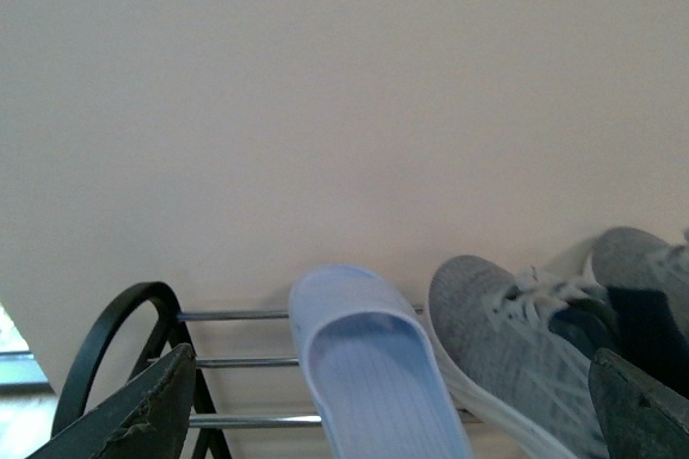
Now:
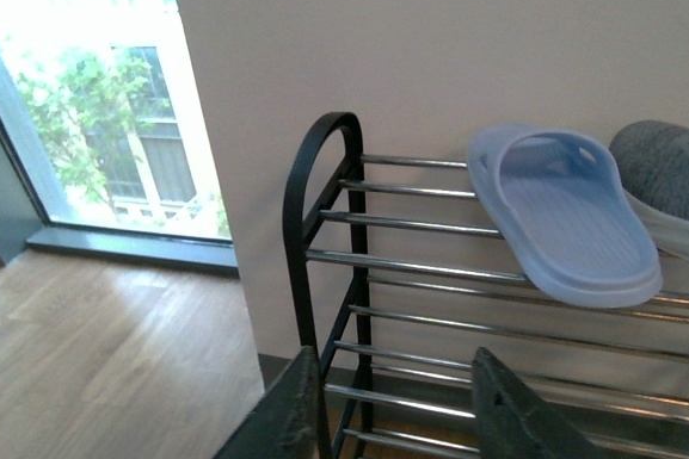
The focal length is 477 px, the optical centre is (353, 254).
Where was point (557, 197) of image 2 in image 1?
[376, 370]
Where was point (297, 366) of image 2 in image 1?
on the gripper
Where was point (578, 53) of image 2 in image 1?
[387, 188]
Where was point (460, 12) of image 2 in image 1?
[256, 158]
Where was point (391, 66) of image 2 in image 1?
[194, 214]
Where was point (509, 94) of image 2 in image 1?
[327, 231]
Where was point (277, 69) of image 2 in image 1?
[63, 226]
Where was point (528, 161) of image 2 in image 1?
[346, 324]
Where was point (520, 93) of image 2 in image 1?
[337, 229]
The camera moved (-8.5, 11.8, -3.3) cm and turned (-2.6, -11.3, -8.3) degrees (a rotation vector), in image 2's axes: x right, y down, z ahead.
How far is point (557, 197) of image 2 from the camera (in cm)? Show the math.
Same point in image 1: (376, 370)
Lens distortion: small
With the camera's turn undone = (376, 370) rotated by (2.6, 11.3, 8.3) degrees = (455, 359)
Parallax in y = 359 - 197 = 162 px
Pixels from centre = 359 - 254 = 105 px
Depth = (focal length * move down - pixels from centre * move ahead) / parallax = (477 * 11.8 - 105 * (-3.3)) / 162 = (5628.6 - (-346.5)) / 162 = 5975.1 / 162 = 36.9 cm
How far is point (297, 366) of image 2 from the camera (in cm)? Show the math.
Same point in image 1: it moves with the camera, so can't triangulate
Estimated depth: about 8.9 cm
